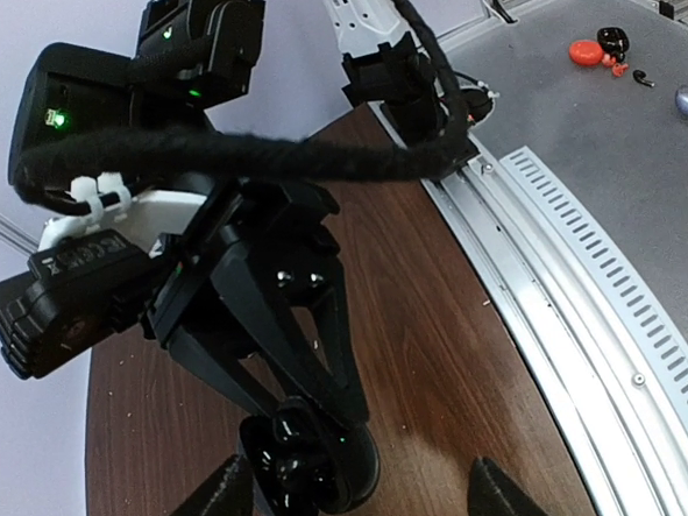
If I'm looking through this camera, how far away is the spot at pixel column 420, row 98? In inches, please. 16.9 inches.
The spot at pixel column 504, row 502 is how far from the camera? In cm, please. The depth is 6.4 centimetres.
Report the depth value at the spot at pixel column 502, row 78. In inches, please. Approximately 19.0 inches.
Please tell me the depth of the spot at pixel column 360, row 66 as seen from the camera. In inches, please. About 15.6 inches from the camera.
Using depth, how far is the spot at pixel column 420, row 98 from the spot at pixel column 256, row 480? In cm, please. Just about 42.3 centimetres.
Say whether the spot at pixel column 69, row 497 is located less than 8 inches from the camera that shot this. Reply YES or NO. NO
